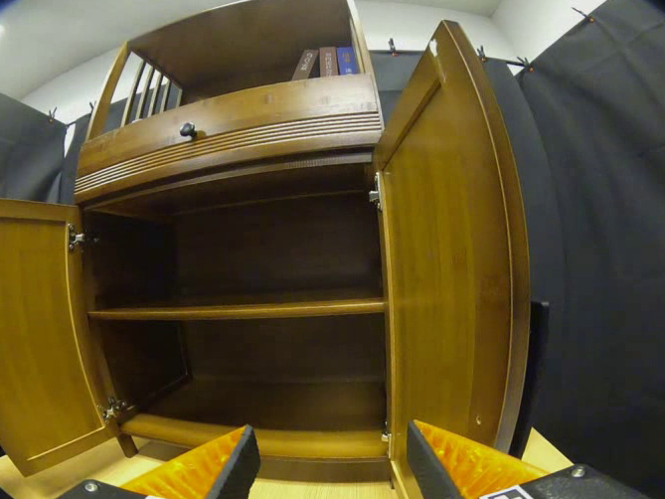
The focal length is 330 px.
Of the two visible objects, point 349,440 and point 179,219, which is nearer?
point 349,440

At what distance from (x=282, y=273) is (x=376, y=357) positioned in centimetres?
32.6

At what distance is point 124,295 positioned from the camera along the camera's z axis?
1.911ft

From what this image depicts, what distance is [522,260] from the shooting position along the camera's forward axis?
119mm

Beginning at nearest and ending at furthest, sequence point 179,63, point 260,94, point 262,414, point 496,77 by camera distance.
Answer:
point 260,94 → point 262,414 → point 179,63 → point 496,77

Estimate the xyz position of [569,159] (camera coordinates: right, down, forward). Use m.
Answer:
(0.799, -0.372, 0.818)

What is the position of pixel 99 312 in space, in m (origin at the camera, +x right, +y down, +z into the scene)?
(-0.423, 0.118, 0.453)

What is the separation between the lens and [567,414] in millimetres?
708

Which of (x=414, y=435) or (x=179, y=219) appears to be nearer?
(x=414, y=435)

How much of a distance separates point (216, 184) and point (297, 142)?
165 mm

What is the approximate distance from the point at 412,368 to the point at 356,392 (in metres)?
0.43

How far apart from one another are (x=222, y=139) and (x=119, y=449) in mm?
763

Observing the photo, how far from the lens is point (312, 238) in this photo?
2.488ft

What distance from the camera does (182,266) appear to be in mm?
797

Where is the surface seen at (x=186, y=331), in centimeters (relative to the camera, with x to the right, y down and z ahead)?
(-41.6, 25.7, 80.4)

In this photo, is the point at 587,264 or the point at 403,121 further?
the point at 587,264

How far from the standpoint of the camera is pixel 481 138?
0.13 metres

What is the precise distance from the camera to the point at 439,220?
0.683 feet

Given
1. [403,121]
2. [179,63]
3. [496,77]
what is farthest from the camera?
[496,77]

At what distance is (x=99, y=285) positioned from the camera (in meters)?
0.51

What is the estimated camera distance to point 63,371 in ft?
1.23

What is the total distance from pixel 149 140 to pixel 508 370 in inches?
22.95

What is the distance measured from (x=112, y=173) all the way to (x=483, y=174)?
56.9 cm
